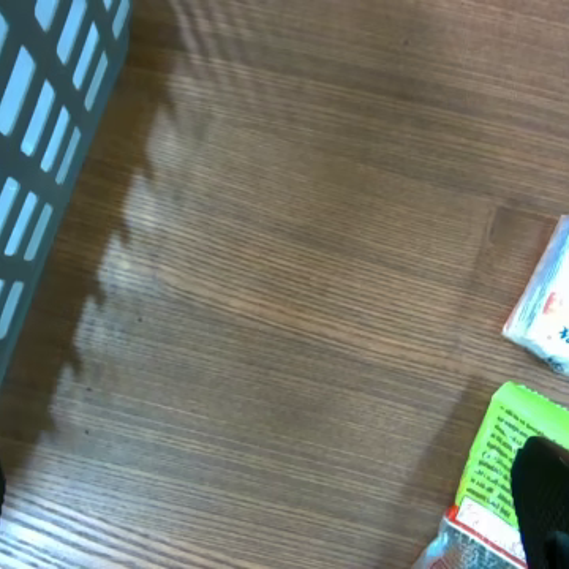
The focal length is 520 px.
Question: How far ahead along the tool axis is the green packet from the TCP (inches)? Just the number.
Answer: 5.0

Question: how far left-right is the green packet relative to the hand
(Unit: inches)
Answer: right by 5.1

